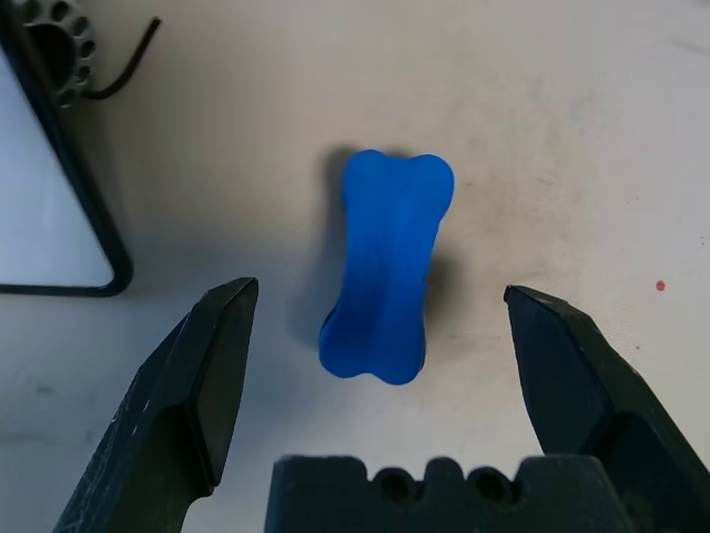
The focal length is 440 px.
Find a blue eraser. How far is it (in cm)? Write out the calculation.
Pixel: (387, 268)
Edges: (370, 372), (402, 158)
Apparent size = √((402 - 370)² + (372 - 158)²) = 216 px
Physical size ≈ 6.1 cm
Distance from the camera = focal length · physical size / apparent size = 440 · 6.1 / 216 = 12.4 cm
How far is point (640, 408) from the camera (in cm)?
7.4
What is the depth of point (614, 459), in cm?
7.8
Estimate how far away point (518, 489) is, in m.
0.061
